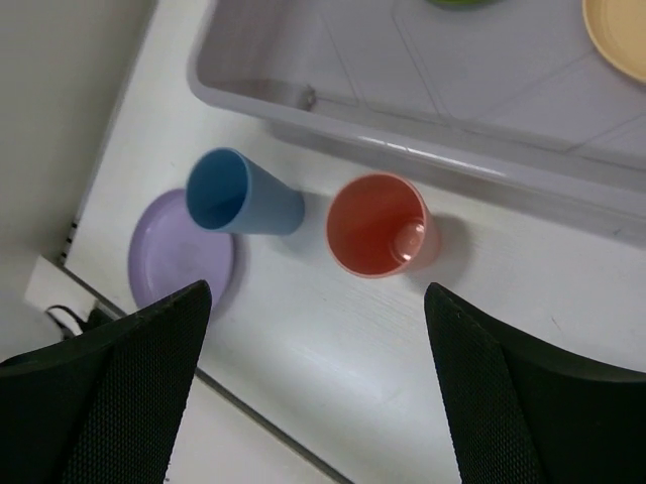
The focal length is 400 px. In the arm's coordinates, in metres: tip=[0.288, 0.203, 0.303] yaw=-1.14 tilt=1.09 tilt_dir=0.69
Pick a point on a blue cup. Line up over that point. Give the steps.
Blue cup: pixel (234, 197)
Where the gripper would land: (456, 298)
Offset right in the image ≈ -0.236 m
Offset up in the image ≈ 0.118 m
Image right, in the arm's axes = (cos(yaw), sin(yaw)) = (cos(-1.14), sin(-1.14)) = (0.418, -0.909)
Image up, in the arm's axes = (-sin(yaw), cos(yaw)) = (0.909, 0.418)
Move = offset right × image right + offset up × image up = -0.236 × (0.418, -0.909) + 0.118 × (0.909, 0.418) = (0.009, 0.264) m
Target = tip + move = (0.288, 0.203) + (0.009, 0.264) = (0.297, 0.467) m
Length of the move = √(0.009² + 0.264²) = 0.264 m
Lined up to begin with (within 0.02 m)? 0.264 ≥ 0.02, so no
